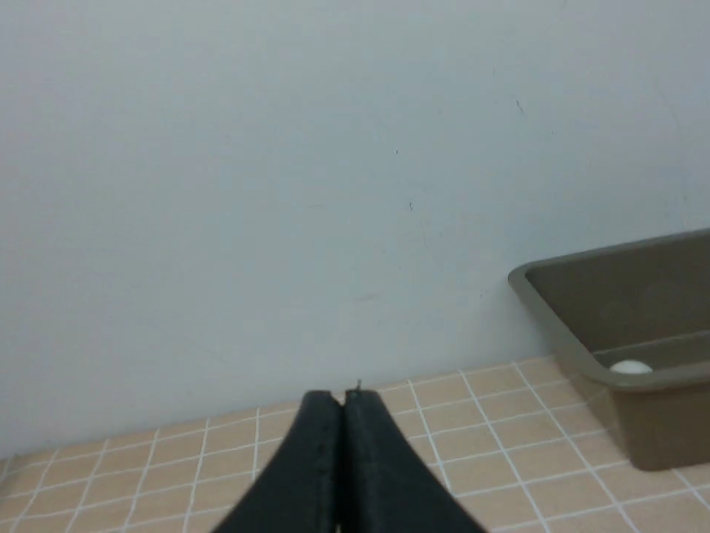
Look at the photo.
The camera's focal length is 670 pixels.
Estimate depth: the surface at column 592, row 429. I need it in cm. Around 51.1 cm
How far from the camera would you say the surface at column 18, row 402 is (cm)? Around 60.1 cm
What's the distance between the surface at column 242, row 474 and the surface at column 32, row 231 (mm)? Around 267 mm
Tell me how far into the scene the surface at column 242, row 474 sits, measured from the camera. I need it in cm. Around 52.7 cm
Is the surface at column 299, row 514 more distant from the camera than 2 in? Yes
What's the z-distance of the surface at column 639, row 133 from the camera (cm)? Around 57.0 cm
